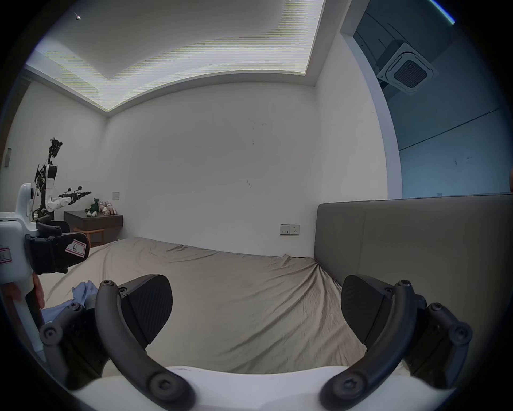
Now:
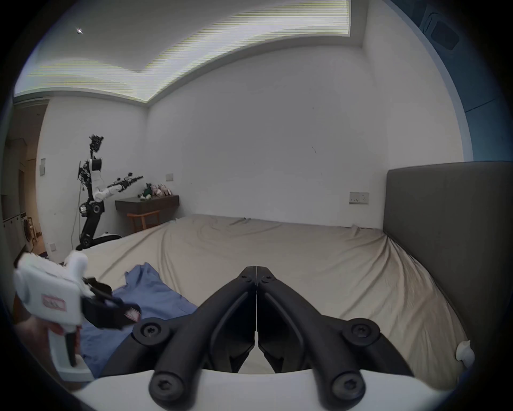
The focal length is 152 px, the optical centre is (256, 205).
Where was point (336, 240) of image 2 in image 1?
[264, 269]
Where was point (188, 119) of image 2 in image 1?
[141, 139]
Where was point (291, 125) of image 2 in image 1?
[231, 160]
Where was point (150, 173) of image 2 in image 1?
[98, 189]
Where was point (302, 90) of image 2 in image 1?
[247, 126]
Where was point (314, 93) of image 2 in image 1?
[257, 130]
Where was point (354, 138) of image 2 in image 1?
[289, 175]
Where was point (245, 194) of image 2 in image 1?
[183, 221]
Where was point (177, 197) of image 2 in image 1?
[121, 217]
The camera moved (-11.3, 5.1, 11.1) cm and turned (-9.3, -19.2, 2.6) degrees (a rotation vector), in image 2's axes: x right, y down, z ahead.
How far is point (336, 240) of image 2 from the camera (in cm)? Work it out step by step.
Same point in image 1: (264, 269)
Lens distortion: too large to triangulate
Depth by eye: about 90.9 cm
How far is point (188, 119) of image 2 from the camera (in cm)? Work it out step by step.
Same point in image 1: (141, 139)
Lens distortion: too large to triangulate
Depth by eye: about 161.3 cm
